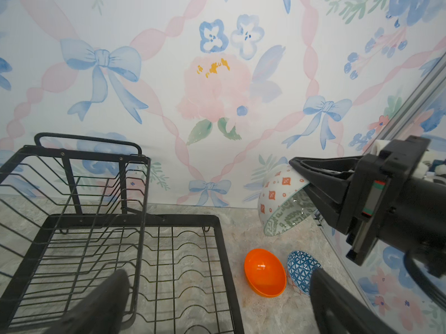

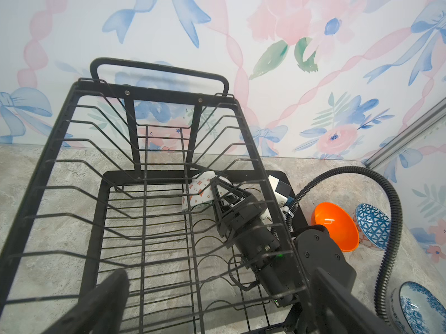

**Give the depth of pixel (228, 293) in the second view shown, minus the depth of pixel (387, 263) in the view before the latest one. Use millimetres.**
-245 millimeters

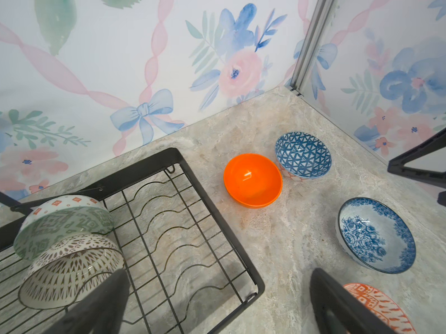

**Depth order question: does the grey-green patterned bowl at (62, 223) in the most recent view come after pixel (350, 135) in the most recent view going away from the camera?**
no

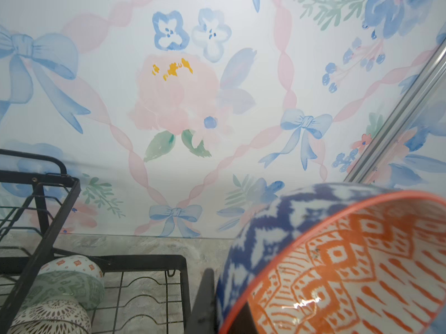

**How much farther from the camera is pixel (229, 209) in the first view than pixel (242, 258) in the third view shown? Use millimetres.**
389 millimeters

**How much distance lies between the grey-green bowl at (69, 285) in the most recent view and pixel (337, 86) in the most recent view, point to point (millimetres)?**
approx. 639 millimeters

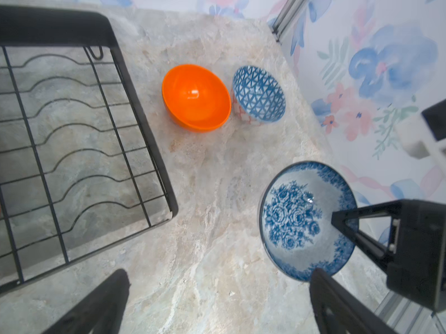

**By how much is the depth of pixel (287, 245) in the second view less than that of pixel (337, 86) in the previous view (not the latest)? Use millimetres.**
276 millimeters

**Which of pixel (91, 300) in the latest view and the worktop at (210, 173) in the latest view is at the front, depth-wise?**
pixel (91, 300) in the latest view

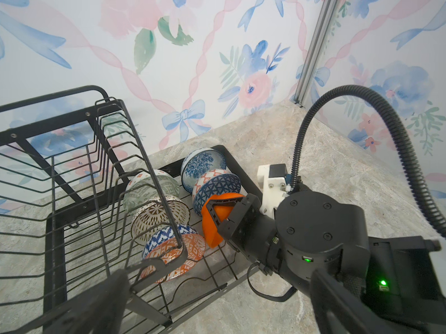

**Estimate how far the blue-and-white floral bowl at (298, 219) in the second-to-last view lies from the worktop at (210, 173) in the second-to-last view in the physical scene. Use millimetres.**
approx. 155 millimeters

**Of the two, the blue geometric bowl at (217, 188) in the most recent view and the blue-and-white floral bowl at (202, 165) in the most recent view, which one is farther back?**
the blue-and-white floral bowl

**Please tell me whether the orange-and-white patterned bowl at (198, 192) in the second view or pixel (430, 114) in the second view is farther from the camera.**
pixel (430, 114) in the second view

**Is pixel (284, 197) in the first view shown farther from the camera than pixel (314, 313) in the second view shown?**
yes

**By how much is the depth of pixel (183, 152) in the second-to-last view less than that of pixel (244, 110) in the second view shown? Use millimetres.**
158 millimeters

